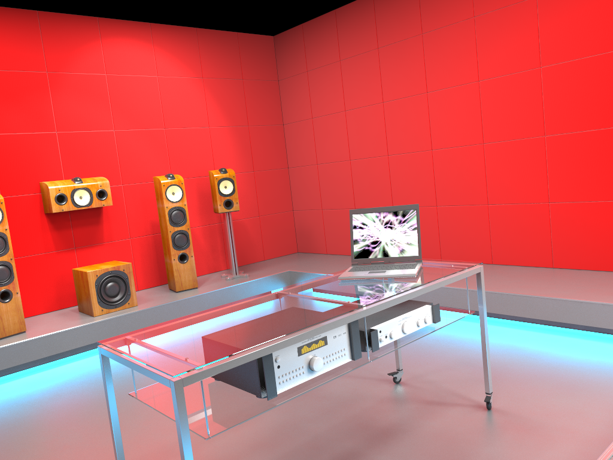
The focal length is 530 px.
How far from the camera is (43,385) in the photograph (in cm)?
345

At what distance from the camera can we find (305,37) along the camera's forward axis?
565cm

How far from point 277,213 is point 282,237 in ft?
0.94

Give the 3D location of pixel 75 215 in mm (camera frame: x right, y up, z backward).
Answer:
(-2007, 128, -4616)

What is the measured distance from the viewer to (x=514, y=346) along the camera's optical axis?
127 inches

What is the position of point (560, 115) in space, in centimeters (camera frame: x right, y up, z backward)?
(184, 83, -384)

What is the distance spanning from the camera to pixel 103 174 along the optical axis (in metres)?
4.77

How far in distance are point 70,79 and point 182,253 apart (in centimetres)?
178

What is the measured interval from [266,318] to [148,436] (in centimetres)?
117

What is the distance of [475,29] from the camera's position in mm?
4219

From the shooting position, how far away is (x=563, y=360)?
292 cm

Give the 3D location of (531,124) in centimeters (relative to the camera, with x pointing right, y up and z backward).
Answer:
(170, 79, -401)

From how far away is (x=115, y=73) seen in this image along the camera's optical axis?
15.9ft

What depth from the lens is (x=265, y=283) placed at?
5.00 metres

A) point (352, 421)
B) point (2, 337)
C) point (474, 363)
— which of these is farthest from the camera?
point (2, 337)

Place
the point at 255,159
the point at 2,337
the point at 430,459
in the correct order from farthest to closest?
the point at 255,159 > the point at 2,337 > the point at 430,459

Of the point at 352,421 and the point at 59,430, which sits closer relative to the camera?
the point at 352,421

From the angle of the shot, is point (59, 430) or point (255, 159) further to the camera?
point (255, 159)

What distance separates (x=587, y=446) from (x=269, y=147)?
457 cm

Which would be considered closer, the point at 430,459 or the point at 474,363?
the point at 430,459

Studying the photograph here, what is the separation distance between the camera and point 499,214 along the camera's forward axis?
431cm

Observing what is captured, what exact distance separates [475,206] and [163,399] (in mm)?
3375

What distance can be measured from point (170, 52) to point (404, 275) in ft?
12.9
